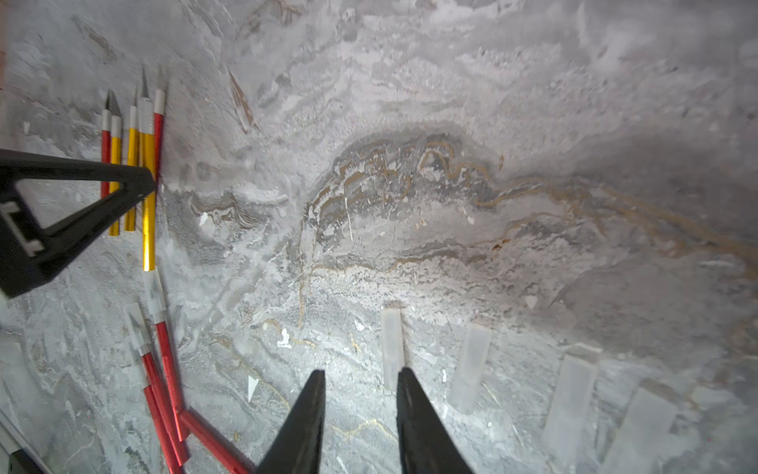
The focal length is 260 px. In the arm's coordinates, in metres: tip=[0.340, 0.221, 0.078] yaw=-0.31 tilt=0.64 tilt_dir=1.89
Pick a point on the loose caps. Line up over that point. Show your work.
Loose caps: pixel (391, 349)
Where the gripper would land: (411, 329)
Gap right in the picture ≈ -0.010 m
Gap up in the picture ≈ -0.009 m
Picture right, in the arm's axes = (cos(yaw), sin(yaw)) = (cos(-0.31), sin(-0.31)) = (0.952, -0.305)
Picture up, in the arm's axes = (-sin(yaw), cos(yaw)) = (0.305, 0.952)
Move = gap right × picture right + gap up × picture up = -0.010 × (0.952, -0.305) + (-0.009) × (0.305, 0.952) = (-0.012, -0.006) m
Target = tip + move = (0.340, 0.221) + (-0.012, -0.006) = (0.328, 0.215) m
Length of the move = √((-0.012)² + (-0.006)²) = 0.013 m
Lined up before moving (within 0.02 m)? 0.013 < 0.02, so yes
